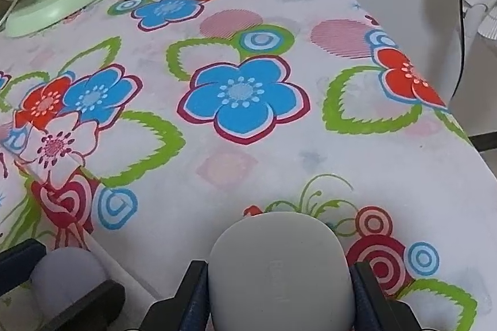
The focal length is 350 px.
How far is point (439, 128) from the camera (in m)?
0.192
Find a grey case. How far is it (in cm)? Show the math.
Position in the image: (280, 294)
Edges: (210, 305), (350, 277)
Apparent size = sqrt((350 - 210)^2 + (305 - 277)^2) = 143 px
True size: about 4.4 cm
Distance = focal length * true size / apparent size = 350 * 4.4 / 143 = 10.8 cm
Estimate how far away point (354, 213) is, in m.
0.160
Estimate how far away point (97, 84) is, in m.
0.237
